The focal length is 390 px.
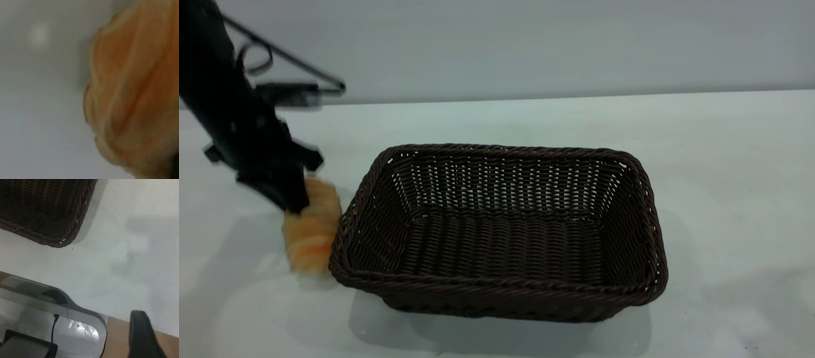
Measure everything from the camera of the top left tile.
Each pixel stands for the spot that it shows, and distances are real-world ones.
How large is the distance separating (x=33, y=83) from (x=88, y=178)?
53 mm

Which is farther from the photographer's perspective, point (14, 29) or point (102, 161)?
point (102, 161)

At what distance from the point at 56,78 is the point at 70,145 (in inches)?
1.27

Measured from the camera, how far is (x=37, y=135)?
0.549 feet

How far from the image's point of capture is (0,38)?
0.490 feet

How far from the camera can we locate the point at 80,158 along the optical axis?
0.176 m

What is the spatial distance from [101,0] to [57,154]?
0.069 m

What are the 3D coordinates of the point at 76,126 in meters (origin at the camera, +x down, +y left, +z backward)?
(0.016, 0.006, -0.171)

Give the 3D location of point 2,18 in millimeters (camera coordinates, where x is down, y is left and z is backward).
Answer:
(-27, 33, -147)

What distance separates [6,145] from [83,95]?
0.039m

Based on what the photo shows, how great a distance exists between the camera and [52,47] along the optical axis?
15.5 centimetres

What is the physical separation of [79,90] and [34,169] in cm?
4.1

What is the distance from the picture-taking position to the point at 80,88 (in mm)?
165

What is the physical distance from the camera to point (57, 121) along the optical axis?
0.167m

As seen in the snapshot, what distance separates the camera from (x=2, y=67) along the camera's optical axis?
153mm

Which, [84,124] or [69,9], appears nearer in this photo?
[69,9]

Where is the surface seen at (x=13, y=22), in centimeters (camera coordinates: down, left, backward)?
(-2.6, 2.9, -14.8)

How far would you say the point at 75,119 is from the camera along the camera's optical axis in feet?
0.556

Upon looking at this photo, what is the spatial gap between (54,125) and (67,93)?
0.015 m

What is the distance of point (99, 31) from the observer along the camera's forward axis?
0.512 ft
